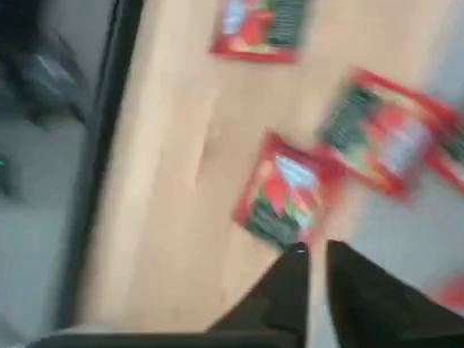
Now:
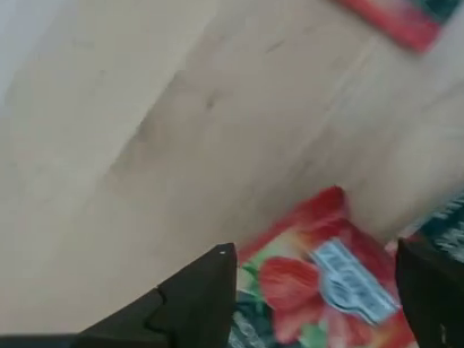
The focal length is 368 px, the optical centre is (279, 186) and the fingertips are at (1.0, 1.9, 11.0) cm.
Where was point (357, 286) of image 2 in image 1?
[297, 170]
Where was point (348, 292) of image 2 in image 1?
[296, 177]
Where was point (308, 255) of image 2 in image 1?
[275, 169]
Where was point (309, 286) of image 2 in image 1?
[281, 183]
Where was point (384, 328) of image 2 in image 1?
[316, 185]
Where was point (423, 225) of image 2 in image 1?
[324, 132]
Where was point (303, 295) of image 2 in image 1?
[280, 188]
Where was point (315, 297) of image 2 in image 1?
[285, 187]
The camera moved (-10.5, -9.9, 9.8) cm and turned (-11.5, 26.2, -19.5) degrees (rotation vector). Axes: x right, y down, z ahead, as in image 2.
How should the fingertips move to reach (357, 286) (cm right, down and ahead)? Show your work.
Same point in image 1: (297, 170)
Lens distortion: small
Corrected for the turn = (297, 170) rotated by (11.5, -26.2, 19.5) degrees = (140, 67)
Disparity in y = 67 - 286 = -219 px
Pixels from centre = 67 - 186 = -119 px
Depth = (focal length * move down - pixels from centre * move ahead) / disparity = (368 * (-9.9) - (-119) * 9.8) / (-219) = (-3643.2 - (-1166.2)) / (-219) = -2477 / (-219) = 11.3 cm
Right of the camera = (x - centre x) * depth / focal length = (357 - 279) * 11.3 / 368 = 2.4 cm
Down from the camera = (y - centre y) * depth / focal length = (286 - 186) * 11.3 / 368 = 3.1 cm
Offset = (right, down, depth) - fingertips = (2.4, 3.1, 11.3) - (1.0, 1.9, 11.0) = (1.4, 1.2, 0.3) cm
Between the fingers? maybe
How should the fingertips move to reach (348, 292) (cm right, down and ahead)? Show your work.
Same point in image 1: (296, 177)
Lens distortion: small
Corrected for the turn = (296, 177) rotated by (11.5, -26.2, 19.5) degrees = (136, 74)
Disparity in y = 74 - 292 = -218 px
Pixels from centre = 74 - 186 = -112 px
Depth = (focal length * move down - pixels from centre * move ahead) / disparity = (368 * (-9.9) - (-112) * 9.8) / (-218) = (-3643.2 - (-1097.6)) / (-218) = -2545.6 / (-218) = 11.7 cm
Right of the camera = (x - centre x) * depth / focal length = (348 - 279) * 11.7 / 368 = 2.2 cm
Down from the camera = (y - centre y) * depth / focal length = (292 - 186) * 11.7 / 368 = 3.4 cm
Offset = (right, down, depth) - fingertips = (2.2, 3.4, 11.7) - (1.0, 1.9, 11.0) = (1.2, 1.5, 0.7) cm
Between the fingers? maybe
